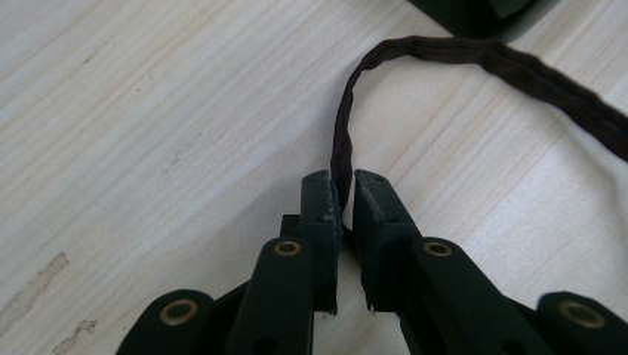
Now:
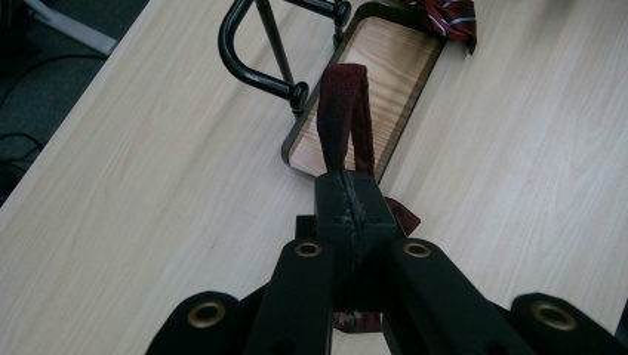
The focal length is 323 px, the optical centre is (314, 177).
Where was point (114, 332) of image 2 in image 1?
out of view
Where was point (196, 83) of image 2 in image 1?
out of view
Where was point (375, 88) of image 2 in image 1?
out of view
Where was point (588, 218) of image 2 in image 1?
out of view
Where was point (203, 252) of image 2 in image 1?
[63, 66]
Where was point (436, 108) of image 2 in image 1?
out of view
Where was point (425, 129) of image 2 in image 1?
out of view
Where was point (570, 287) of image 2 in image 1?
out of view
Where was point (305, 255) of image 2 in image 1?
on the gripper
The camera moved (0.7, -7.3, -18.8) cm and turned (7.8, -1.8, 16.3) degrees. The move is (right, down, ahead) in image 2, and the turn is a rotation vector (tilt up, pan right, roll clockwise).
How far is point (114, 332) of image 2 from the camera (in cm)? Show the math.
Same point in image 1: out of view, so can't triangulate
Depth by eye ≈ 31.9 cm
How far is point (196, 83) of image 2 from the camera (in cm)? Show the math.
Same point in image 1: out of view, so can't triangulate
Depth by eye ≈ 37.7 cm
